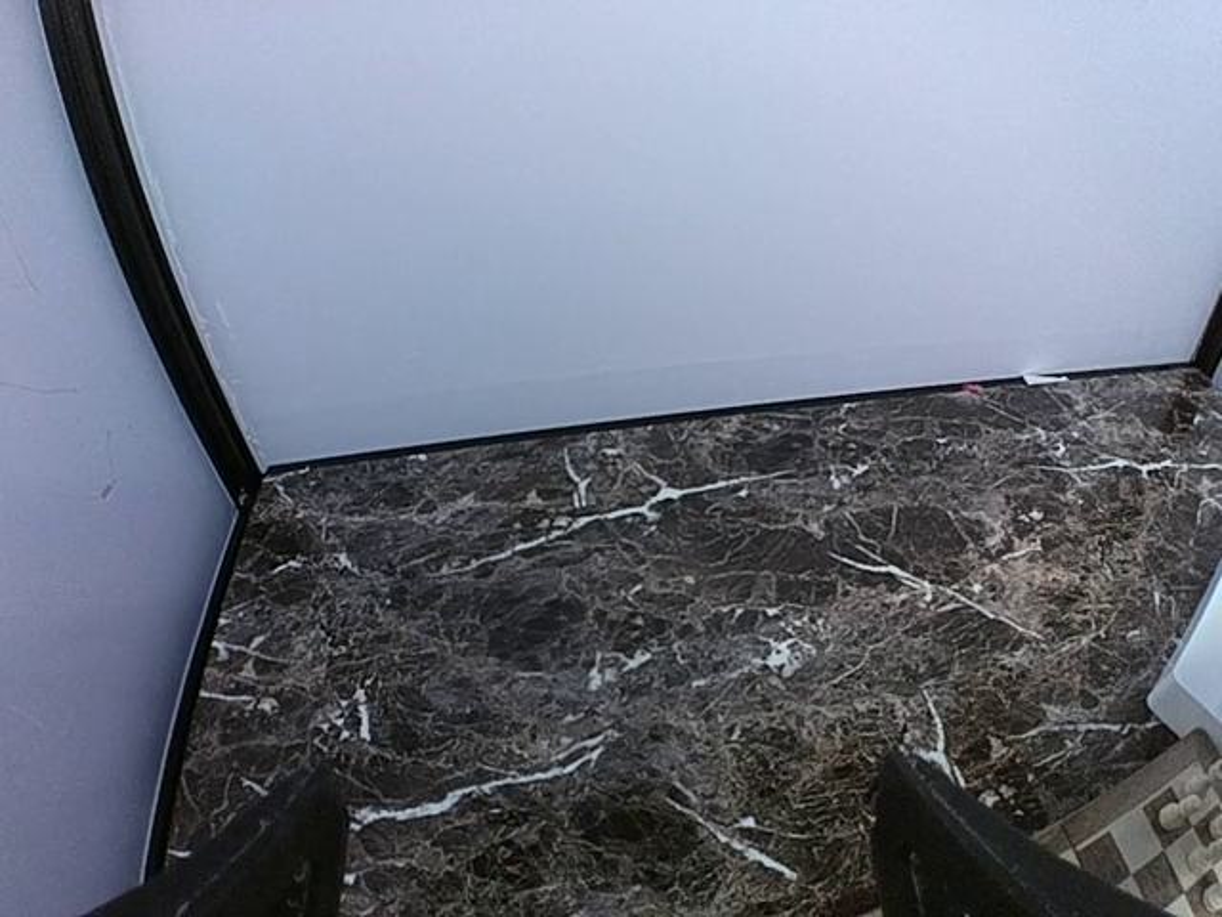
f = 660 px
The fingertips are 25.5 centimeters off the table.
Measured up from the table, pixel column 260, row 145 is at 28.2 centimeters.
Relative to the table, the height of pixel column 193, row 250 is 21.3 centimeters.
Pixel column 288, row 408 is 4.7 centimeters above the table.
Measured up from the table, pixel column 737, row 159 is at 21.9 centimeters.
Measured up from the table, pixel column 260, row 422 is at 3.7 centimeters.
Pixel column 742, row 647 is 0.0 centimeters above the table.
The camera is 35.7 centimeters above the table.
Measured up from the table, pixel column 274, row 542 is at 0.0 centimeters.
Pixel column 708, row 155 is 22.4 centimeters above the table.
